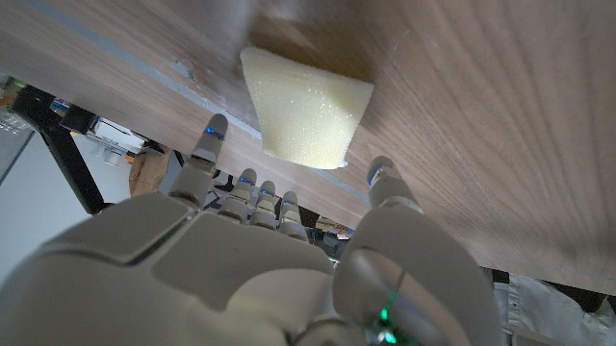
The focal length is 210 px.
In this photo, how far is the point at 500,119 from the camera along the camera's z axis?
0.383 feet

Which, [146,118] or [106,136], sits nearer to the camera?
[146,118]

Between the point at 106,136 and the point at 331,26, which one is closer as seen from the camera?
the point at 331,26

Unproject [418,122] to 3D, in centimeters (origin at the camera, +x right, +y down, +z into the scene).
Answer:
(7.4, -3.3, 13.8)

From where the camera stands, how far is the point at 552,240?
261 millimetres

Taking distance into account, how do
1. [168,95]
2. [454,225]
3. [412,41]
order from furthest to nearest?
[454,225] > [168,95] > [412,41]

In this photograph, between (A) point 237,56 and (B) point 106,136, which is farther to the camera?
(B) point 106,136

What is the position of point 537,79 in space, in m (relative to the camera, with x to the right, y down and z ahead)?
(0.100, -0.039, 0.092)

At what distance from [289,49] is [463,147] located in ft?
0.43

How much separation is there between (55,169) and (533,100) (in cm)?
235.5

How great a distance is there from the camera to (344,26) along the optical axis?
95 mm

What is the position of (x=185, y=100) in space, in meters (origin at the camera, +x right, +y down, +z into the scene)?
(-0.114, -0.069, 0.206)

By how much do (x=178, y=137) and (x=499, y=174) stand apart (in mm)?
381

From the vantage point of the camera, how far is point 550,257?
32.8 centimetres

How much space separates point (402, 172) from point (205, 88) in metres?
0.19

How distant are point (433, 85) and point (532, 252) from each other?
39.2cm

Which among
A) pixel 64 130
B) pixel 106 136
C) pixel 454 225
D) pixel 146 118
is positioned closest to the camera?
pixel 146 118

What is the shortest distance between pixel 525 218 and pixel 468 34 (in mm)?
242

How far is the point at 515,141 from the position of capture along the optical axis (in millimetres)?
129

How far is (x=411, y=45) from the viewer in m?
0.09

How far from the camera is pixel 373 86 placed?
0.12 m

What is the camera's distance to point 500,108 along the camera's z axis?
0.361 feet

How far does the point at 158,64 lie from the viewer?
16.4cm
